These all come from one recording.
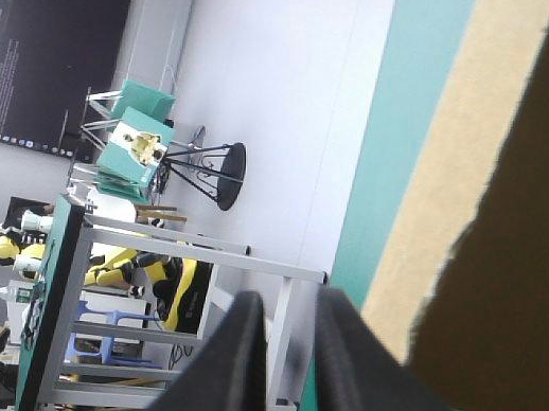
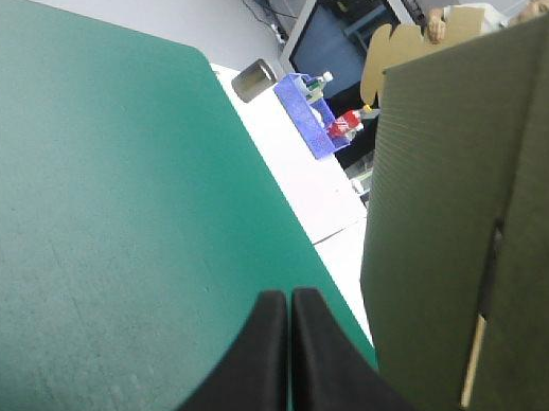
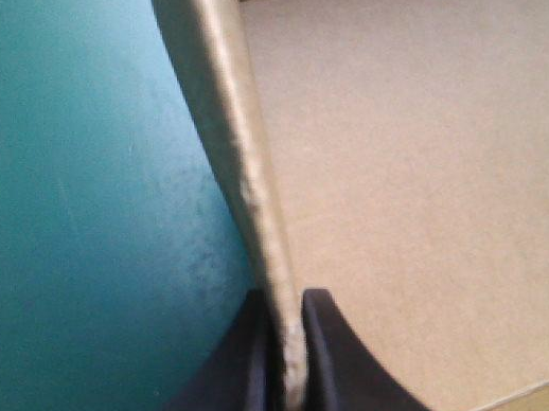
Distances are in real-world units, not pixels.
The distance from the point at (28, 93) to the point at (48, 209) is 0.07 metres.
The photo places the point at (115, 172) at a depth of 0.28 metres.
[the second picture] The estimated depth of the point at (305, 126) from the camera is 1.19 metres.
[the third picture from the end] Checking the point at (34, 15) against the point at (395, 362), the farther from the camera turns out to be the point at (34, 15).
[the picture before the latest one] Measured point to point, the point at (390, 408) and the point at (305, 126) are 1.13 metres apart.
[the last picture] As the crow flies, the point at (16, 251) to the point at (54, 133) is 0.07 metres.
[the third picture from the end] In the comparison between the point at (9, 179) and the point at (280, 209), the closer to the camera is the point at (280, 209).
